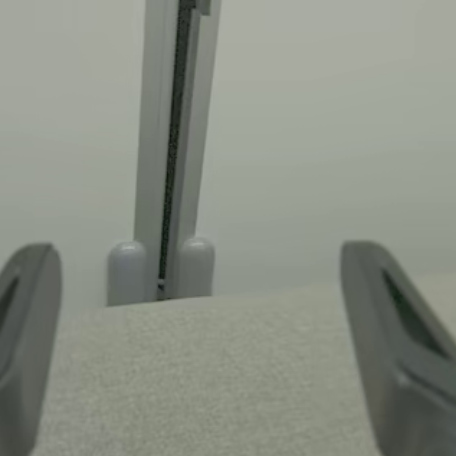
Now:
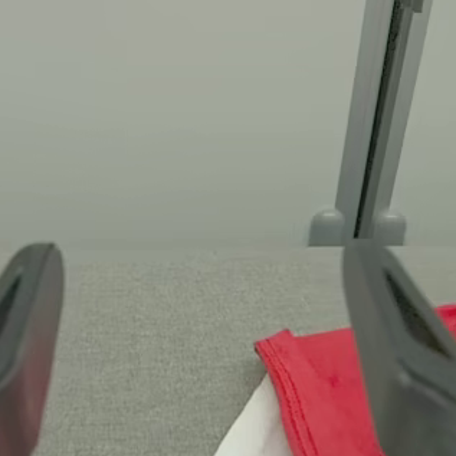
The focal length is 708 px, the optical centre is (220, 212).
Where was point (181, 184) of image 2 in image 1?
out of view
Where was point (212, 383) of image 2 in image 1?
out of view
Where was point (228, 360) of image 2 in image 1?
out of view
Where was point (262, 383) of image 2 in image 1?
out of view
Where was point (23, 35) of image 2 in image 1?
out of view
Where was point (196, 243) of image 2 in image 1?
out of view
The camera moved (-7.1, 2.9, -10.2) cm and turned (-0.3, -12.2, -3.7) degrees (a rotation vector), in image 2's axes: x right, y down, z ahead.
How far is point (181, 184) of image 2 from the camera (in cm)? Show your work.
In image 1: out of view, so can't triangulate
Estimated depth ≈ 78.6 cm
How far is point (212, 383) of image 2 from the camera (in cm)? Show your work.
In image 1: out of view, so can't triangulate
Estimated depth ≈ 34.1 cm
